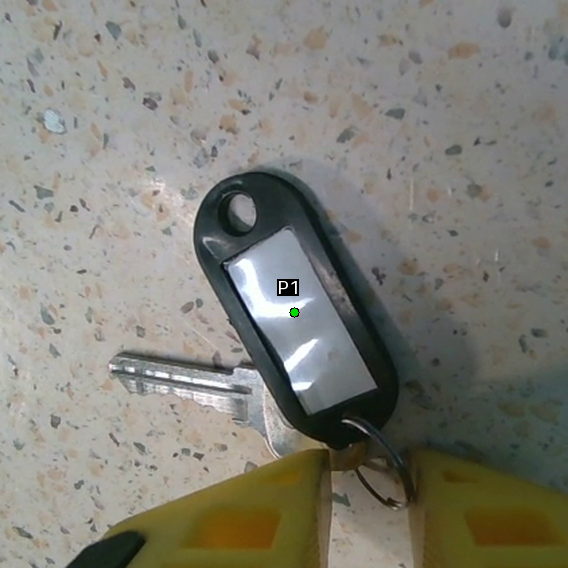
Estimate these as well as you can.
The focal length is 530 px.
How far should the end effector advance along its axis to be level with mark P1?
0.007 m
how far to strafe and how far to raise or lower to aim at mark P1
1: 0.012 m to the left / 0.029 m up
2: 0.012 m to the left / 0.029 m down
1
